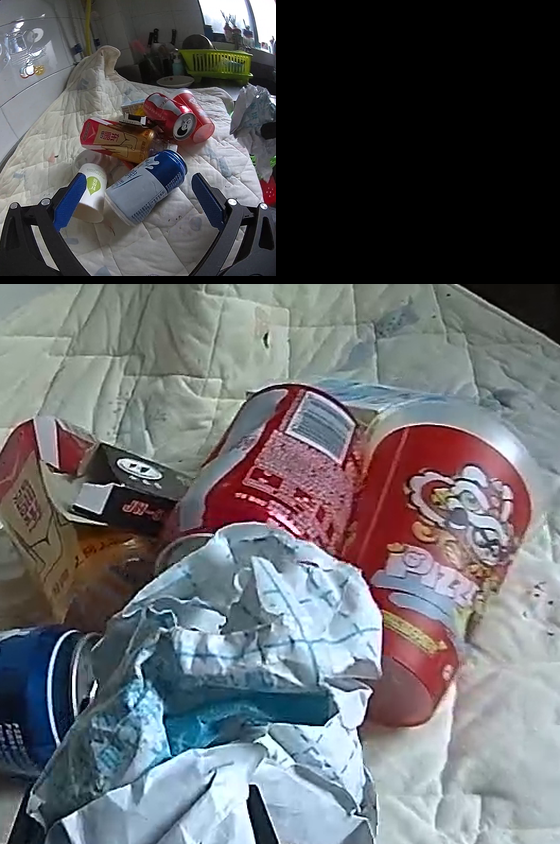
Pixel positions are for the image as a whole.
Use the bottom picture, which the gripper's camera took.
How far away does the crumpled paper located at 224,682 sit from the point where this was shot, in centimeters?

Roughly 10.9 centimeters

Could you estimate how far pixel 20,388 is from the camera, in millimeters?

Roughly 492 millimeters

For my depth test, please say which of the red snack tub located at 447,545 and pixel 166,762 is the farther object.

The red snack tub located at 447,545

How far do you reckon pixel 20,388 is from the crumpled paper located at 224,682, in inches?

Roughly 18.2 inches

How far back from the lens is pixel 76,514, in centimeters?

Roughly 26.5 centimeters

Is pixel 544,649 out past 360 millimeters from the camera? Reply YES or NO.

NO

